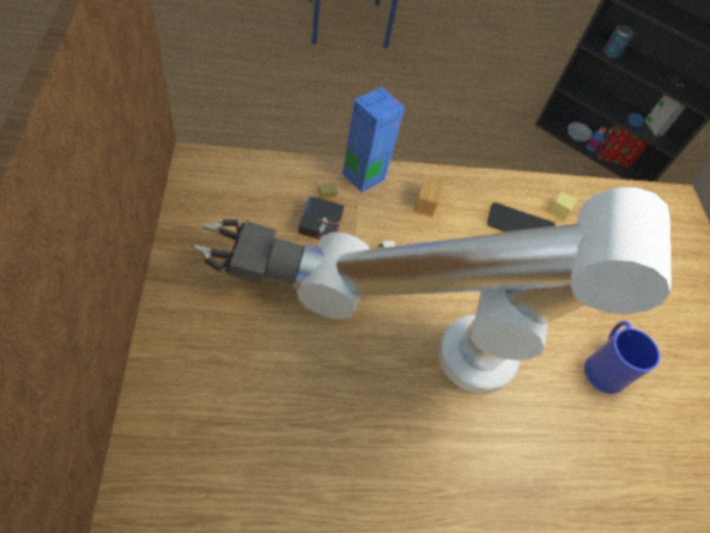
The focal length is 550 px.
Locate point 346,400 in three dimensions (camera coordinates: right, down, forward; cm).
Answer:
(-1.4, 22.8, 93.9)

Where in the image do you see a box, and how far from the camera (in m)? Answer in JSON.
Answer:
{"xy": [371, 138], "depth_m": 1.067}

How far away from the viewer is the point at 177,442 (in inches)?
34.05

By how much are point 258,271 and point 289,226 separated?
0.20m

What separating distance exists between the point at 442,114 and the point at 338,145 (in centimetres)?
58.0

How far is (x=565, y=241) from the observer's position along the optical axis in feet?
2.31

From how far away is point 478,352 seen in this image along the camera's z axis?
3.032 feet

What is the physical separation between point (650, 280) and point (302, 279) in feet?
1.79

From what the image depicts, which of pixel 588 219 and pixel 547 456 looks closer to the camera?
pixel 588 219

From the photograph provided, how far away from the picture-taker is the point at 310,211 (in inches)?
43.91

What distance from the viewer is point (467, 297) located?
108.6cm

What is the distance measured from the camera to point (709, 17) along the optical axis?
2154 mm

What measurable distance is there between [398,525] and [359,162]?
2.235ft

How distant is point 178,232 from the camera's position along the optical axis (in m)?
1.08

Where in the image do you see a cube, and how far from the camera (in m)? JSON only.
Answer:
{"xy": [563, 205], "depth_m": 1.204}

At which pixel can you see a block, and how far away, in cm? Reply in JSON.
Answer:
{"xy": [428, 197], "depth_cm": 115.1}

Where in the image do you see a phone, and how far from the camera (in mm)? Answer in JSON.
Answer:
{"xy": [514, 219], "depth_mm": 1203}

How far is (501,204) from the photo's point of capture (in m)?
1.22

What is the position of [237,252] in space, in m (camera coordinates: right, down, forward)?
(-0.204, -0.025, 0.960)

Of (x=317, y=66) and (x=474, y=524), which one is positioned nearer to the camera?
(x=474, y=524)

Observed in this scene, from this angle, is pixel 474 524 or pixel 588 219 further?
pixel 474 524
